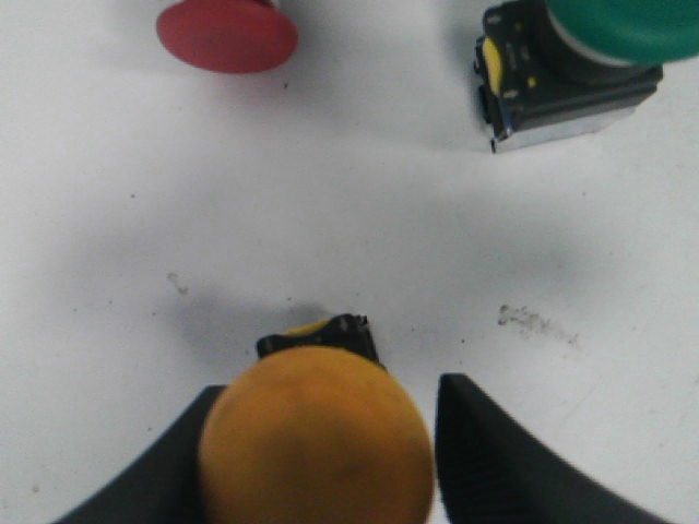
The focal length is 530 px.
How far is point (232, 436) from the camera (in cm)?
8.0
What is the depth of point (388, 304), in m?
0.158
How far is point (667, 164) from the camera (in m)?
0.159
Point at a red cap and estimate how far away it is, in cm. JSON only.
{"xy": [216, 35], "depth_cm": 13.6}
